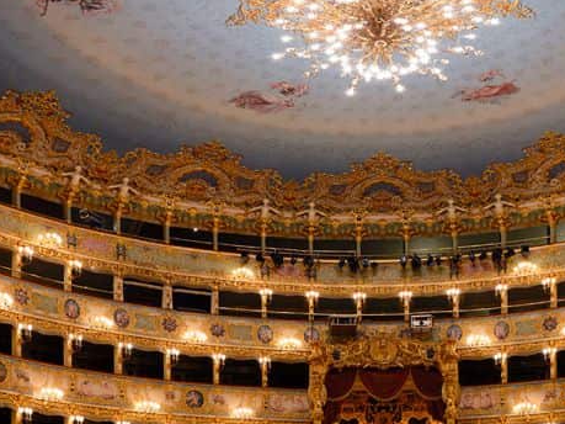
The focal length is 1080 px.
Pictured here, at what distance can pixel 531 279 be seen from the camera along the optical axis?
3220cm

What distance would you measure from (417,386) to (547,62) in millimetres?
10431

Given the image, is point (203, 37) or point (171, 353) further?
point (171, 353)

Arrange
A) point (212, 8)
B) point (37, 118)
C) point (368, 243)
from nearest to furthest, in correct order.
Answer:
point (212, 8) → point (37, 118) → point (368, 243)

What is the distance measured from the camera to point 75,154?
104ft

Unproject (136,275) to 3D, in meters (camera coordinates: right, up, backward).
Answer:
(-4.33, -1.90, -32.64)

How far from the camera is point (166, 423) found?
31.0m

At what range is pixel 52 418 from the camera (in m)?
30.4

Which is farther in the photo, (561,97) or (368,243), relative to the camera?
(368,243)

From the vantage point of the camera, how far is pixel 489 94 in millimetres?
28182

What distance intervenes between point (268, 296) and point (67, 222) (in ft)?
21.6

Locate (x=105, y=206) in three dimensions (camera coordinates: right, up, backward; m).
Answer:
(-5.28, 0.14, -33.19)

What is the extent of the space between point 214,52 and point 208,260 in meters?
9.10

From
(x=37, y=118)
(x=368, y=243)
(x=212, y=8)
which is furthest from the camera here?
(x=368, y=243)

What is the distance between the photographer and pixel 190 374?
33083mm

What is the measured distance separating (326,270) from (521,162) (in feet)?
23.2

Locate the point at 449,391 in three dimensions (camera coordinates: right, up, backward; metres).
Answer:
(4.90, -5.25, -31.22)

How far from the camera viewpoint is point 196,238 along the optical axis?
113 feet

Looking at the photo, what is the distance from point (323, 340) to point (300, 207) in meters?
4.92

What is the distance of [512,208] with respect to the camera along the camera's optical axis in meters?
33.5

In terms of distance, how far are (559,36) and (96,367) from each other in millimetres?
16103

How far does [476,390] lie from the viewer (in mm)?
31623

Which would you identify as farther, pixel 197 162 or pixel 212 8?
pixel 197 162
